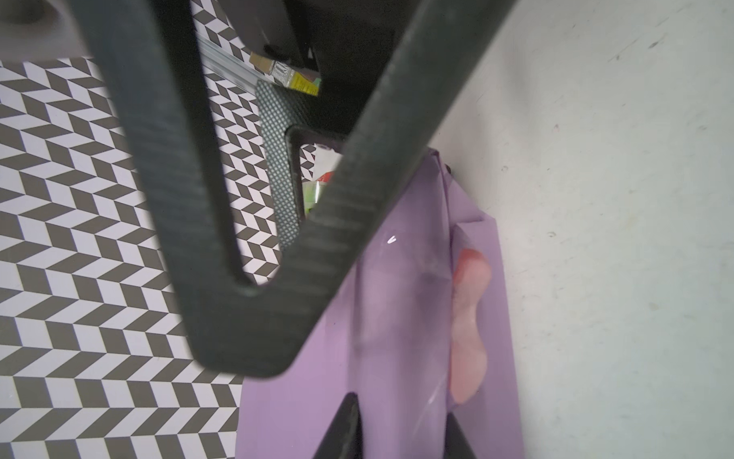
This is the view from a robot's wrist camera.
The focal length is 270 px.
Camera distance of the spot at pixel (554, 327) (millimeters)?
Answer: 118 millimeters
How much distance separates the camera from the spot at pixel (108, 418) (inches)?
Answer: 11.8 inches
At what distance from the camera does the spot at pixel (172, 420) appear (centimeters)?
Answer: 32.8 centimeters
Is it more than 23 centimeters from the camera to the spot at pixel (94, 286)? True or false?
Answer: True
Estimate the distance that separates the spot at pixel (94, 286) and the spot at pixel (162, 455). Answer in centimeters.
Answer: 20.5 centimeters
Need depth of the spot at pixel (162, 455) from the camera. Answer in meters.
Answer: 0.308 meters
